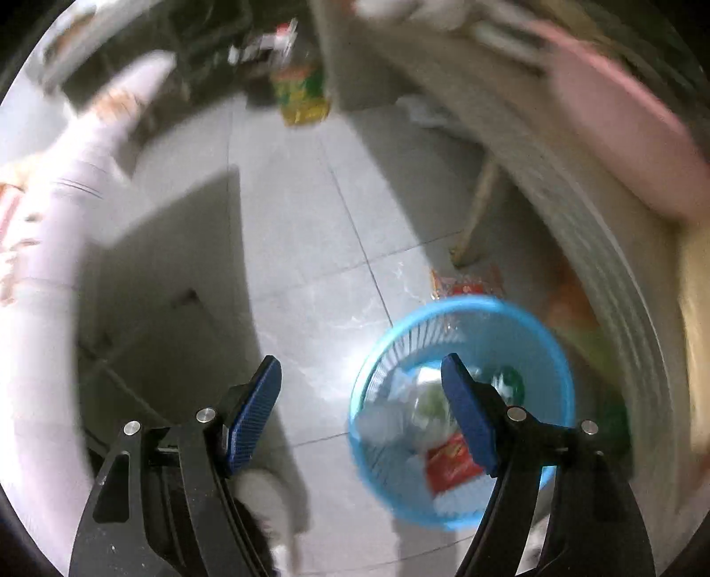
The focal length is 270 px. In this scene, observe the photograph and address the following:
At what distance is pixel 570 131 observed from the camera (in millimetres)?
185

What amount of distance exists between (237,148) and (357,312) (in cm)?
73.4

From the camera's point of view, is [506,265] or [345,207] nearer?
[506,265]

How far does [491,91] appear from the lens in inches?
8.82

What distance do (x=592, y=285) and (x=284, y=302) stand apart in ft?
1.743

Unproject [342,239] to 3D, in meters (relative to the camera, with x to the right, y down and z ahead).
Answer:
(-0.044, -0.114, 0.601)

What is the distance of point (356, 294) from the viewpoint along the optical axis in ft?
1.806

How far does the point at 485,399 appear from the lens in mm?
81

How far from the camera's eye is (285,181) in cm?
69.0

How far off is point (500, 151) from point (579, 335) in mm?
328

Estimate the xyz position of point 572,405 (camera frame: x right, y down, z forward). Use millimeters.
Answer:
(253, 138, 235)

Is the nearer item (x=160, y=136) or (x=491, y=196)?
(x=491, y=196)

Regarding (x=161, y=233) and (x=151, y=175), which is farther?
(x=151, y=175)

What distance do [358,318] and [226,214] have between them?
0.476 meters

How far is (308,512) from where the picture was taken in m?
0.390

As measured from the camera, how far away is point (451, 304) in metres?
0.312

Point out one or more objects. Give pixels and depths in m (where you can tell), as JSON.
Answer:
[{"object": "oil bottle", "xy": [301, 93], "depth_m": 0.665}, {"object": "red wrapper", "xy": [448, 461]}, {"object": "snack bag", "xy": [466, 284], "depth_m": 0.533}, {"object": "clear green-label bottle", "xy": [510, 381]}, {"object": "blue mesh trash basket", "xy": [461, 319]}]

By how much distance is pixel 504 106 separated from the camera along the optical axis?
21.2 centimetres
